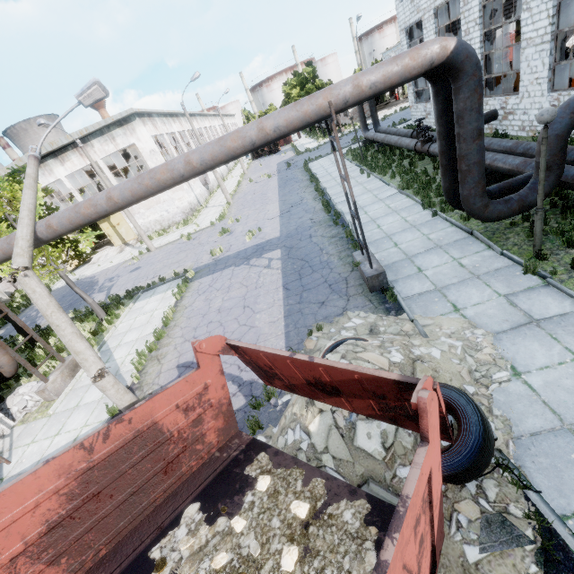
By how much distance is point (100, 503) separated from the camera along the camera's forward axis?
3166 millimetres

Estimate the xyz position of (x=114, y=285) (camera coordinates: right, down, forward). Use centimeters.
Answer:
(-1207, -9, 2006)

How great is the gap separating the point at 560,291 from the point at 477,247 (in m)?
2.62

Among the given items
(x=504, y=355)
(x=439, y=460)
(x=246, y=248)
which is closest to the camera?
(x=439, y=460)

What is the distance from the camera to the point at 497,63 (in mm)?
37281

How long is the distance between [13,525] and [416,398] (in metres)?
3.75

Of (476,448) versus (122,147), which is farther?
(122,147)

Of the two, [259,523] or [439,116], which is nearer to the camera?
[259,523]

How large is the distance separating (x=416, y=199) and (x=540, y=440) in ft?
34.3

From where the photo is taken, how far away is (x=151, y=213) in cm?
2900

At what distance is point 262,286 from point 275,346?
383cm

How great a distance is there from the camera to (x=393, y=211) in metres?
12.8

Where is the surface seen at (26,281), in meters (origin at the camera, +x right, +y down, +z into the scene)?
(-6.09, -0.14, 6.71)

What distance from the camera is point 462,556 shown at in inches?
141

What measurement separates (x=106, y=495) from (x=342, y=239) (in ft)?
36.3

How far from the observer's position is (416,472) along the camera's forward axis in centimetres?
204

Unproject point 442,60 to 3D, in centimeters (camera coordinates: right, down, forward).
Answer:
(322, -468, 593)

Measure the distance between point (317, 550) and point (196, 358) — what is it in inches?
102

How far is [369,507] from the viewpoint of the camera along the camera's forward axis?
125 inches

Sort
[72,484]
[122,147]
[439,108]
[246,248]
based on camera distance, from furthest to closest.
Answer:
[122,147], [246,248], [439,108], [72,484]

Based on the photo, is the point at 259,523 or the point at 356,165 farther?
the point at 356,165

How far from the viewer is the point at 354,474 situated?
444cm

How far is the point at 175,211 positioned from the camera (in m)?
29.0
